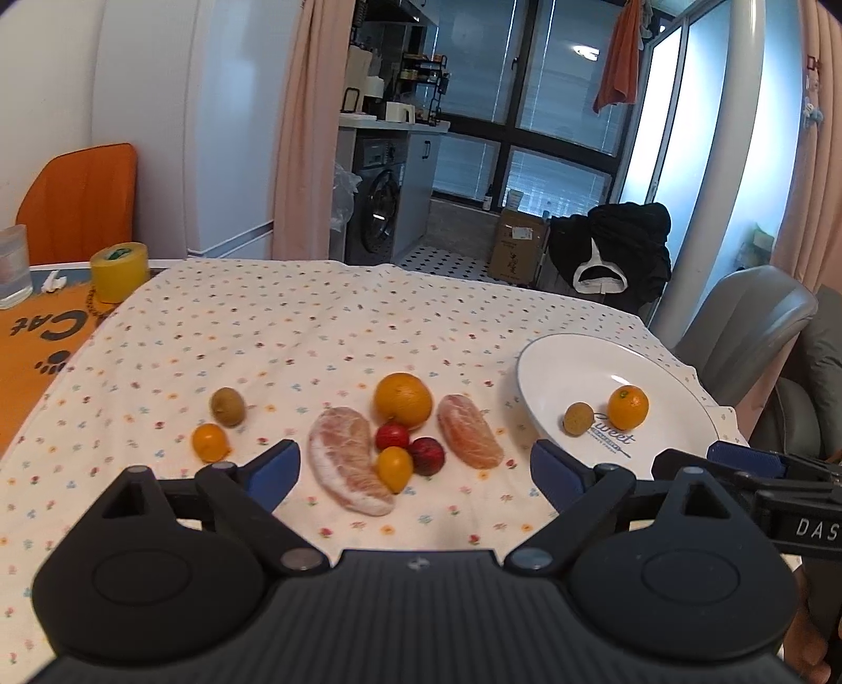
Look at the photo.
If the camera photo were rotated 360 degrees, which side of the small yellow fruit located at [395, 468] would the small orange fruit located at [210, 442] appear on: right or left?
left
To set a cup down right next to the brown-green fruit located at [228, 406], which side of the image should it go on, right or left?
left
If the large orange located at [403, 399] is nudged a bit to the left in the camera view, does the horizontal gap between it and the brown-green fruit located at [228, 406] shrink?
yes
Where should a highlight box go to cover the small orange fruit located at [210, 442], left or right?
left
